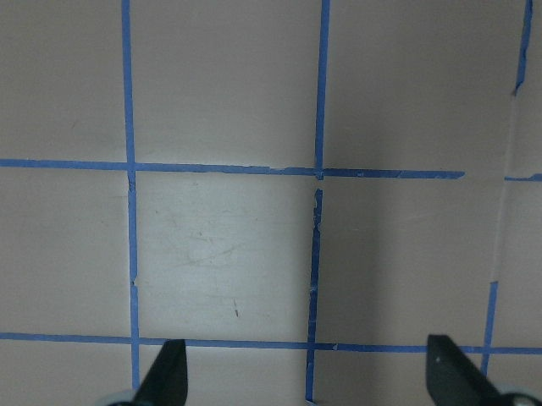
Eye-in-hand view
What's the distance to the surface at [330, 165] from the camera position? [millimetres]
about 500 millimeters
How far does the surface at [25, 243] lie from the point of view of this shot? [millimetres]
about 517 millimeters
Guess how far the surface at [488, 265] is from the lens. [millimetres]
about 521 millimeters
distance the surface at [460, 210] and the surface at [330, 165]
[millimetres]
about 179 millimeters
